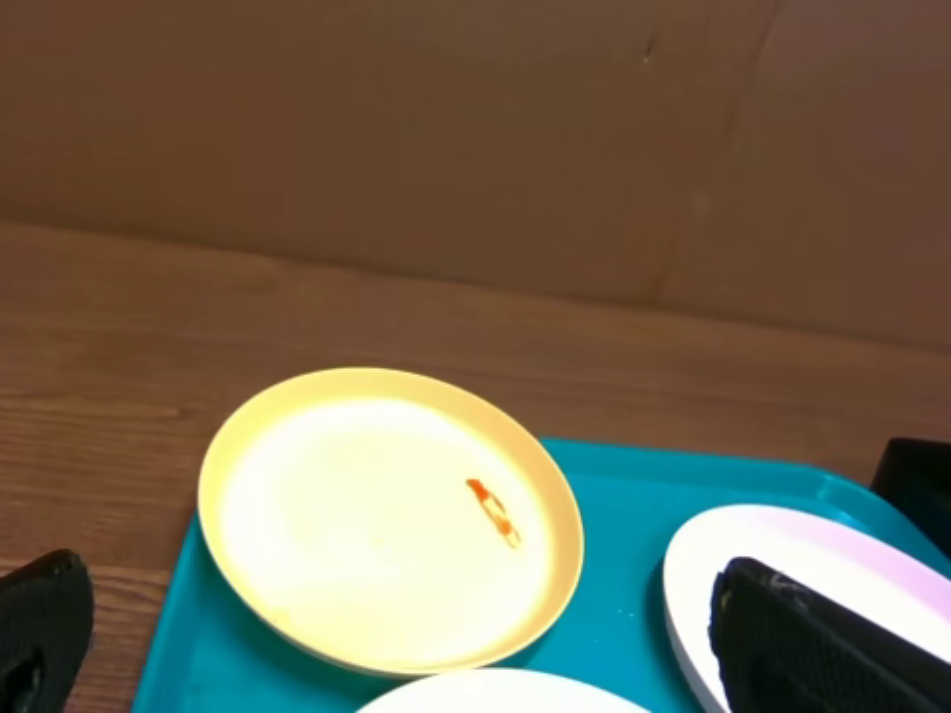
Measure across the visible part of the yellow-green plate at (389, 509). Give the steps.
Real size ≈ 18.1 cm
Edges: (205, 461), (575, 584)
Apparent size = √((575 − 205)² + (584 − 461)²) = 390 px
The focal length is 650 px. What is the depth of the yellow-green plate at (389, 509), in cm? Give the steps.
Depth = focal length × real size / apparent size = 650 × 18.1 / 390 = 30.2 cm
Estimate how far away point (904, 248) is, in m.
0.637
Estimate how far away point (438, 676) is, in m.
0.238
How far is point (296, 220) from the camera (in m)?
0.588
